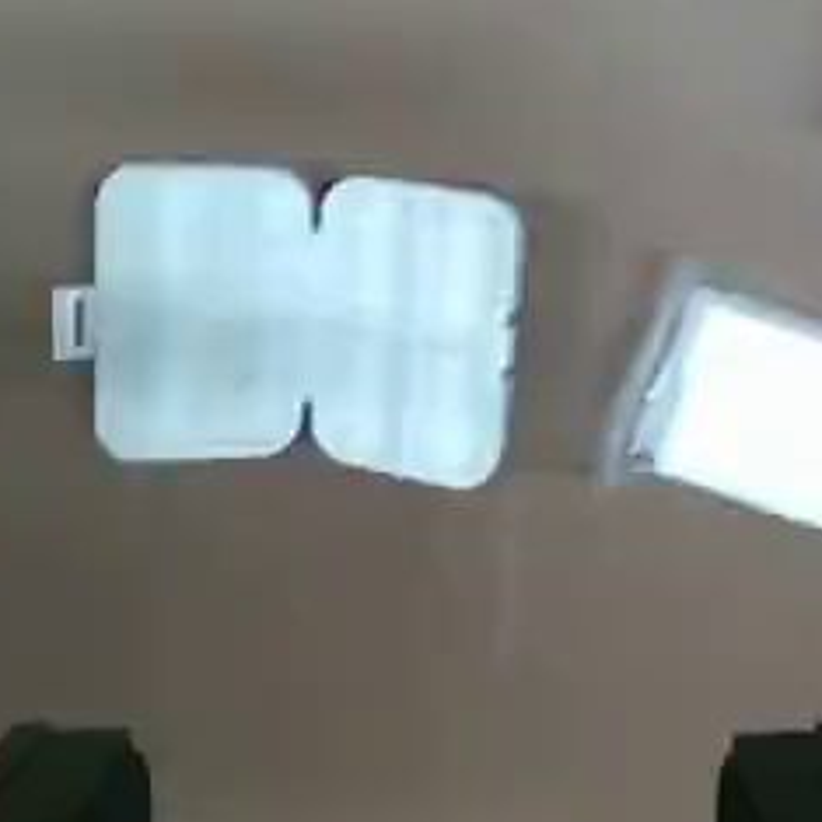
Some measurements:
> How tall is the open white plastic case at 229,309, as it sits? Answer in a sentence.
As it sits, the open white plastic case at 229,309 is 20 millimeters tall.
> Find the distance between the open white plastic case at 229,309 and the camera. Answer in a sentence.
The open white plastic case at 229,309 has a depth from the camera of 514 millimeters.
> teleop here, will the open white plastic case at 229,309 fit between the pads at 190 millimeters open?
Yes
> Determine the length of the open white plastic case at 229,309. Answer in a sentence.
Taking its longest dimension, the open white plastic case at 229,309 measures about 174 millimeters.
